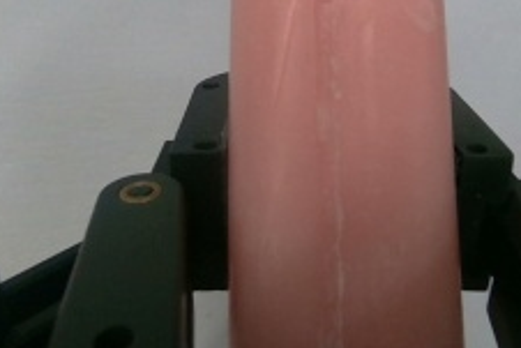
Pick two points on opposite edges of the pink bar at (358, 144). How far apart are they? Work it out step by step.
Real size: about 3.3 cm
Endpoints: (230, 146), (451, 143)
Size in the image = sqrt((451 - 230)^2 + (146 - 143)^2) = 221 px
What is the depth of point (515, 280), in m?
0.07
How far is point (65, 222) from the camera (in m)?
0.14
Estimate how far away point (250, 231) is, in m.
0.07
